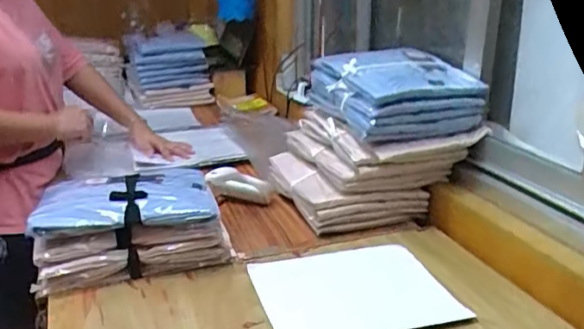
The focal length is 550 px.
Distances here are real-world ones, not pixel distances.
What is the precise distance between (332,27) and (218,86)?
1.813 feet

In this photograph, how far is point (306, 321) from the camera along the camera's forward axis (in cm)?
89.4

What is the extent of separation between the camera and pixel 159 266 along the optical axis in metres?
0.783

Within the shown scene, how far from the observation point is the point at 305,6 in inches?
61.06

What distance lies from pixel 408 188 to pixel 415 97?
0.166m

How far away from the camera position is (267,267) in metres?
0.821

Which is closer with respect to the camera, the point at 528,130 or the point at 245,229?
the point at 528,130

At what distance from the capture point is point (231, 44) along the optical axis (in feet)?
6.113

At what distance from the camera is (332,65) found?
97.0 centimetres

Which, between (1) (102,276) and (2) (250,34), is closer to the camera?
(1) (102,276)

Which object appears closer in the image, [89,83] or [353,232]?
[353,232]

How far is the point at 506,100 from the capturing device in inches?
35.74

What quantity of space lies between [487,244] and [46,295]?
638 millimetres

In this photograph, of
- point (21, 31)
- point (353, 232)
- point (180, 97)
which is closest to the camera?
point (353, 232)

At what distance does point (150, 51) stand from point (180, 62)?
0.157 metres

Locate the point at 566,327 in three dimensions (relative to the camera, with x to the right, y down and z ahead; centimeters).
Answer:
(34.8, 20.7, 69.2)

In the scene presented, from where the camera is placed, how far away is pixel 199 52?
1.801 meters

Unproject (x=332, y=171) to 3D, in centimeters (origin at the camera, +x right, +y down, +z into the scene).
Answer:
(7.2, 1.3, 95.6)

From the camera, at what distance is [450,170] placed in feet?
3.123

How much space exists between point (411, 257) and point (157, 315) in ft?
1.261

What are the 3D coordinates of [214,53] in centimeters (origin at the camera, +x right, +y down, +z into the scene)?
(-25.7, -36.6, 180.1)

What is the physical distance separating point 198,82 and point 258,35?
252 mm

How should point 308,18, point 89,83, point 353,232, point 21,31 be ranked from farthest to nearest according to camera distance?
point 308,18
point 89,83
point 21,31
point 353,232
